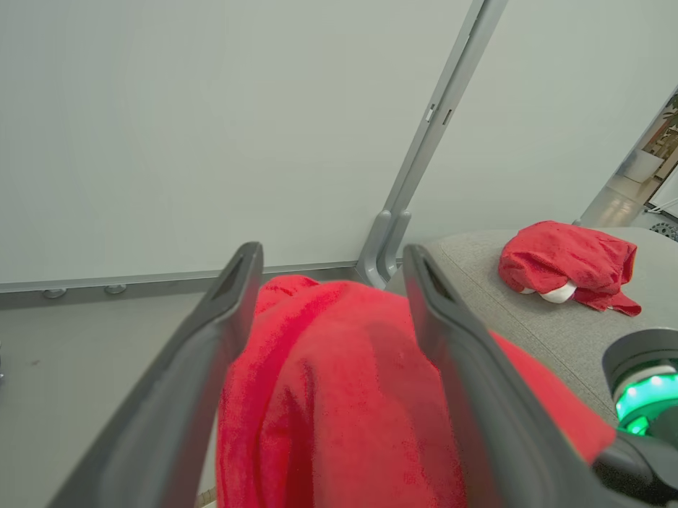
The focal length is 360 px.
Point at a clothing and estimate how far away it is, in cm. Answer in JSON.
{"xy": [558, 257], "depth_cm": 44.7}
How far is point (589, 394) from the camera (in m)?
0.377
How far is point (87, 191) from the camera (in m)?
0.508
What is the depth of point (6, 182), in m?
0.452
